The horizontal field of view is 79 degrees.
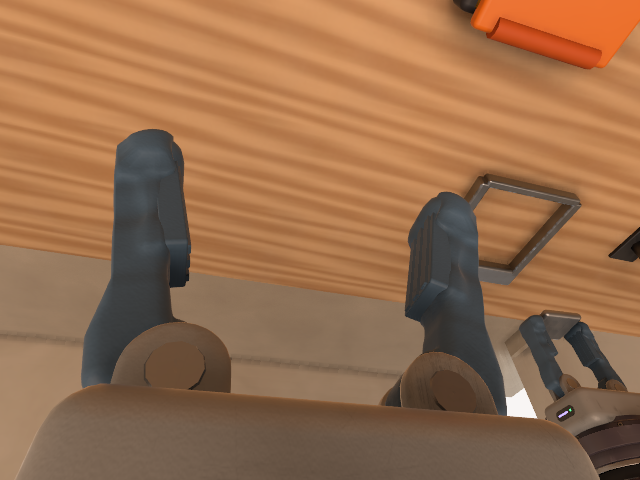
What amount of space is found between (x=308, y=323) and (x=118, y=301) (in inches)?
76.75

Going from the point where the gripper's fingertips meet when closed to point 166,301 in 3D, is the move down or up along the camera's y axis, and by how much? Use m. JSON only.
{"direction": "down", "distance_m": 0.027}

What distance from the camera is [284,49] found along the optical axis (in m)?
0.332

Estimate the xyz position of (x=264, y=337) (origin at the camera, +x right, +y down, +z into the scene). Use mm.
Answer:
(-292, 513, 2049)

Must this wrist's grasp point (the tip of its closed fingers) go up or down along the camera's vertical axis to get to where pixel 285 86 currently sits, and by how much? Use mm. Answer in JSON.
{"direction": "up", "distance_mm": 124}

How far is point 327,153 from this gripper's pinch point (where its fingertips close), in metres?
0.292

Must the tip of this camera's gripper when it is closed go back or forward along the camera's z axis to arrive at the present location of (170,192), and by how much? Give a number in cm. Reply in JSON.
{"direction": "back", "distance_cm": 2.9}

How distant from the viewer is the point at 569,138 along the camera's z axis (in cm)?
40.2

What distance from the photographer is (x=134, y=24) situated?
315mm

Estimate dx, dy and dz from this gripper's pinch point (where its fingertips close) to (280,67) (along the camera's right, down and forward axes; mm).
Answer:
(-31, -136, 220)

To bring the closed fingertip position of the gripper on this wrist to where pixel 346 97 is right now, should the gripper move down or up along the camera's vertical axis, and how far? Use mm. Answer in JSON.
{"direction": "up", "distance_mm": 117}

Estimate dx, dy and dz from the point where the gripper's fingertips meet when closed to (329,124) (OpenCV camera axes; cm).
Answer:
(1.3, -9.8, 25.9)

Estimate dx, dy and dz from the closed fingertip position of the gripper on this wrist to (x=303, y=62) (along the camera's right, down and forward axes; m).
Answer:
(-0.010, -0.140, 0.218)

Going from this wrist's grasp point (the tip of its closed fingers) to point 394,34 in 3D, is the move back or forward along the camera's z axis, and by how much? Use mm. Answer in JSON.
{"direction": "forward", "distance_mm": 205}

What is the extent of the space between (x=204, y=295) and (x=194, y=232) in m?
1.395

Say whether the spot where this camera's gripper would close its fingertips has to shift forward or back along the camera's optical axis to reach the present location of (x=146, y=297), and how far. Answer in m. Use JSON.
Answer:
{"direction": "back", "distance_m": 0.050}

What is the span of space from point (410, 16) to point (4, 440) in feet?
7.174

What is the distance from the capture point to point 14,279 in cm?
166.7

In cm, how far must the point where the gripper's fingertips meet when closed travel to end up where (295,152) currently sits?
29.0

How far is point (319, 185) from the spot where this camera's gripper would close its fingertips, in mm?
313
